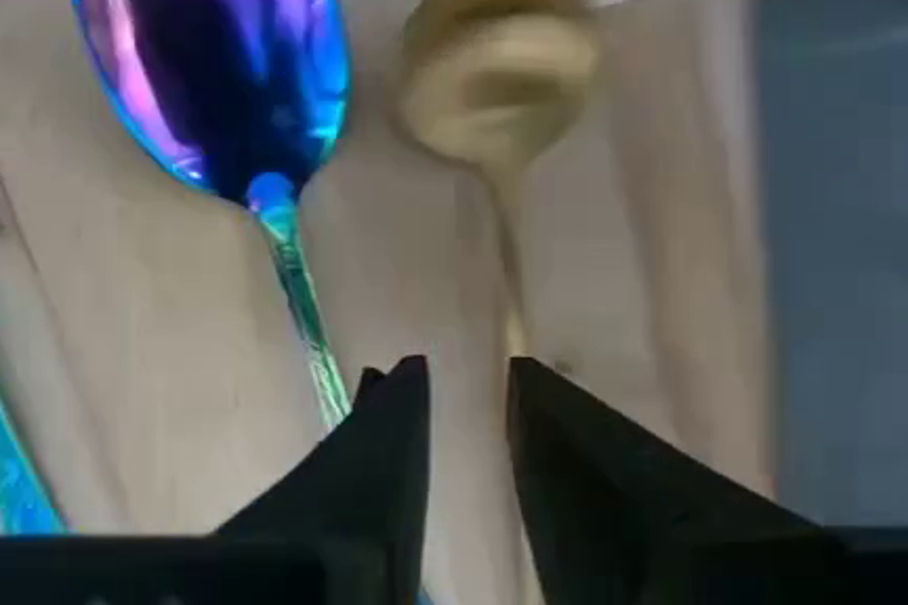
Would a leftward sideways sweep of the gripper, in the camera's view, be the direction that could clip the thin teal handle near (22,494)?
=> yes
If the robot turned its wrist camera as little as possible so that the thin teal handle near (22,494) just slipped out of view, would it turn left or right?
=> right
